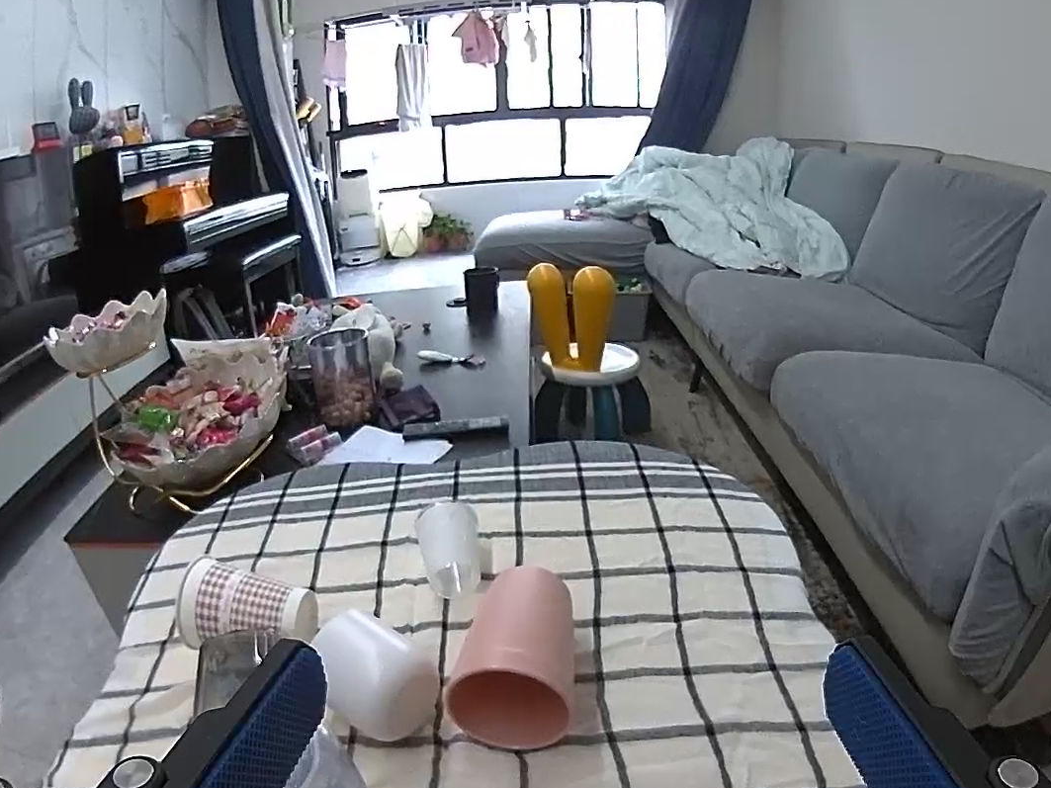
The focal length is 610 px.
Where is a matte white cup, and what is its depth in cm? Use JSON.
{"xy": [372, 676], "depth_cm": 32.2}
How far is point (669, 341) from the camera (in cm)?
240.4
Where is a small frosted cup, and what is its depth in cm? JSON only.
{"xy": [450, 547], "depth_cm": 45.2}
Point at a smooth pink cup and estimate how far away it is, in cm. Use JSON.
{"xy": [510, 662], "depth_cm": 31.4}
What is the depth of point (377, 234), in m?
4.397
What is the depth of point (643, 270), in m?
2.431
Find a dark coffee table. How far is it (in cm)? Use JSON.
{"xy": [459, 343], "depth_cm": 126.6}
